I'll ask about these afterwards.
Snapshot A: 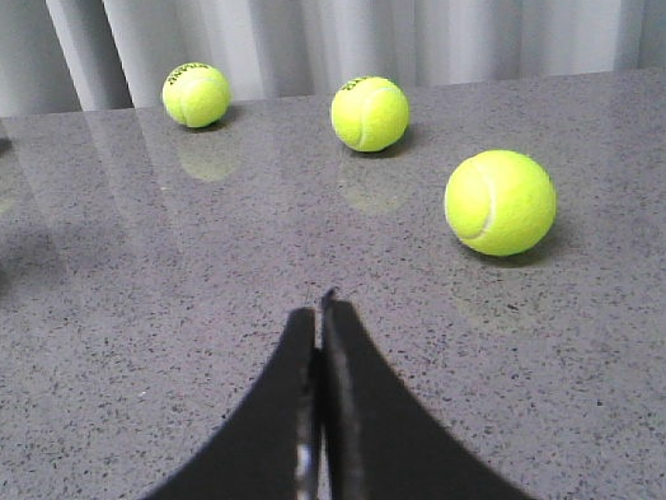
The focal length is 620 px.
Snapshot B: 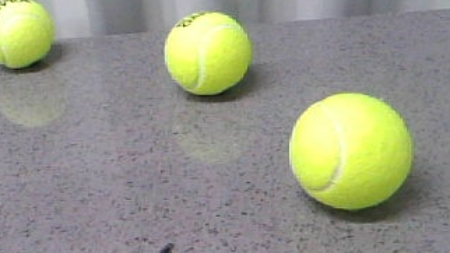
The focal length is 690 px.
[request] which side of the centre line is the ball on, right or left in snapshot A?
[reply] right
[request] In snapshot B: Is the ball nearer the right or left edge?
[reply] right
